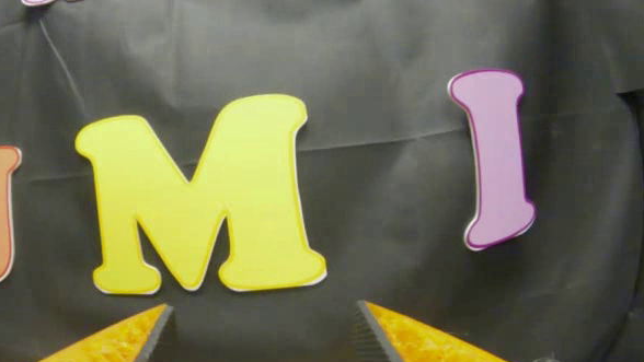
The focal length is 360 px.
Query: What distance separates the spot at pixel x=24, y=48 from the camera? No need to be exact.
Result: About 46 centimetres.
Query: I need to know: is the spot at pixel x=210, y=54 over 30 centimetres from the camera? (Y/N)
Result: Y.
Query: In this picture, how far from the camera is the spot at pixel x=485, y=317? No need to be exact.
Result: About 55 centimetres.
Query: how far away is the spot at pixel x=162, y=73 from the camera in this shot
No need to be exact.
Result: About 51 centimetres.
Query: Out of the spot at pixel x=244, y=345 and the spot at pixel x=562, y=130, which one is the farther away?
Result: The spot at pixel x=562, y=130.
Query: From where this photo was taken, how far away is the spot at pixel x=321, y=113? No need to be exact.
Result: About 52 centimetres.
